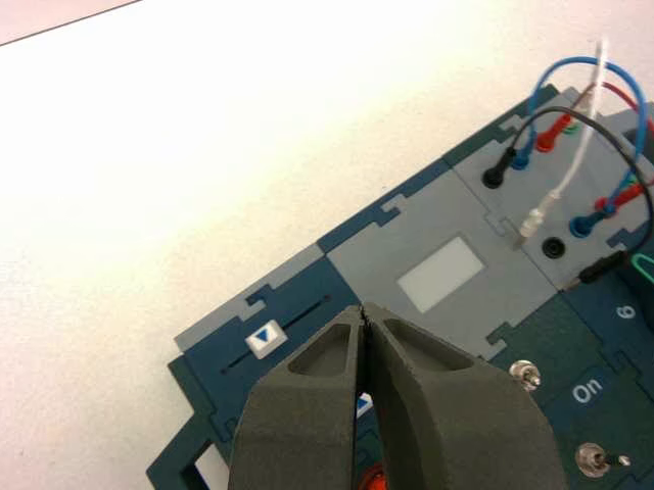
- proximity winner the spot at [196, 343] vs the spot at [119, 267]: spot at [196, 343]
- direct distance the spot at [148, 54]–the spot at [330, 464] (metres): 0.438
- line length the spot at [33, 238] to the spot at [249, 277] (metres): 0.180
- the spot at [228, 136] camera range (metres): 0.386
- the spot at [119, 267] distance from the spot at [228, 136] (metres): 0.142
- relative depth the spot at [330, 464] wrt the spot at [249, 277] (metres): -0.279
